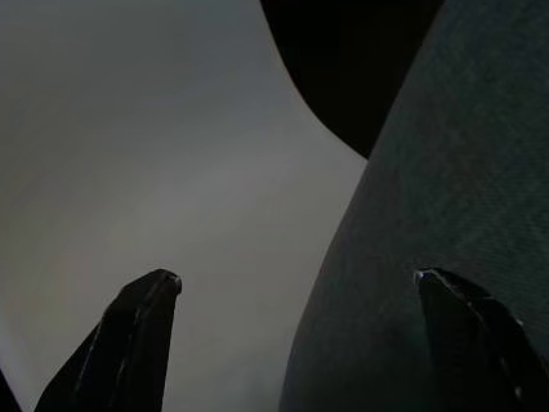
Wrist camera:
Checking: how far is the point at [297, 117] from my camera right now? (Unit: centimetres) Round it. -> 61 centimetres.
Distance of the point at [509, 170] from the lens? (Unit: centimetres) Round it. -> 14 centimetres.
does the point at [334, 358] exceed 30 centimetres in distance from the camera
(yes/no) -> No.
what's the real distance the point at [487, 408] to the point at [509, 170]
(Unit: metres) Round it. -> 0.08 metres.
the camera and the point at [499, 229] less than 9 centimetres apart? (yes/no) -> No.
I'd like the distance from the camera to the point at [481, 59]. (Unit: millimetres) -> 154 millimetres.
